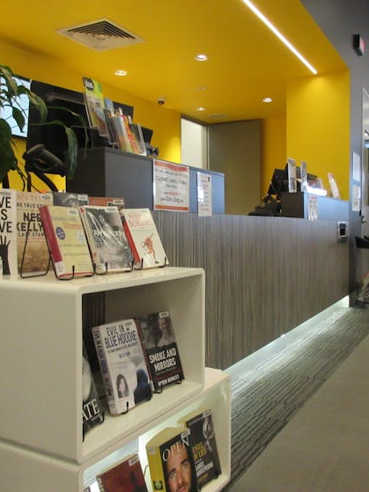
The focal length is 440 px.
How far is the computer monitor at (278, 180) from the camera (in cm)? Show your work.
Opposite edges: (286, 163), (278, 196)
Real size ≈ 29.3 cm
Size in the image = √((286 − 278)² + (196 − 163)²) = 34 px
Depth = focal length × real size ÷ size in the image = 440 × 29.3 ÷ 34 = 379.2 cm
